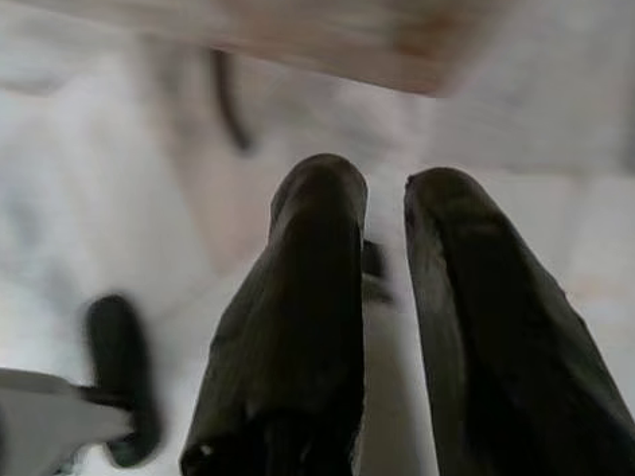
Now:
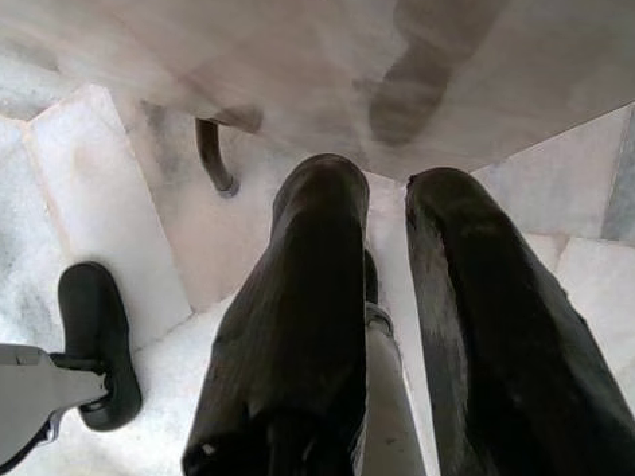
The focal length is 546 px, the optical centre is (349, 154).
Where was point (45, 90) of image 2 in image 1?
[59, 66]
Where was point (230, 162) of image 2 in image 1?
[245, 122]
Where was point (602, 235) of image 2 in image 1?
[622, 170]
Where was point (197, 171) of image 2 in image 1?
[215, 132]
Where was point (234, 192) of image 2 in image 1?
[251, 152]
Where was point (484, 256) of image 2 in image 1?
on the gripper
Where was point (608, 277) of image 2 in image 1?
[633, 212]
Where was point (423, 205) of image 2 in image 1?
on the gripper
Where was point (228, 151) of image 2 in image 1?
[241, 111]
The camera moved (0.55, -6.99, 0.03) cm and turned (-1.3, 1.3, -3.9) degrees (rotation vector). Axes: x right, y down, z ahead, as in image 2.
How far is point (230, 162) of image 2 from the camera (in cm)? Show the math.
Same point in image 1: (245, 122)
Lens distortion: small
Without the rotation = (245, 122) rotated by (1.3, -1.3, 3.9) degrees = (235, 102)
Disparity in y = 102 − 162 = -60 px
Pixels from centre = 102 − 154 = -52 px
Depth = (focal length × move down − pixels from centre × move ahead) ÷ disparity = (546 × (-6.99) − (-52) × 0.03) ÷ (-60) = (-3816.54 − (-1.56)) ÷ (-60) = -3814.98 ÷ (-60) = 63.6 cm
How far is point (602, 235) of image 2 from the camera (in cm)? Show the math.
Same point in image 1: (622, 170)
Lens distortion: small
Without the rotation = (622, 170) rotated by (1.3, -1.3, 3.9) degrees = (605, 175)
Disparity in y = 175 − 235 = -60 px
Pixels from centre = 175 − 154 = 21 px
Depth = (focal length × move down − pixels from centre × move ahead) ÷ disparity = (546 × (-6.99) − 21 × 0.03) ÷ (-60) = (-3816.54 − 0.63) ÷ (-60) = -3817.17 ÷ (-60) = 63.6 cm
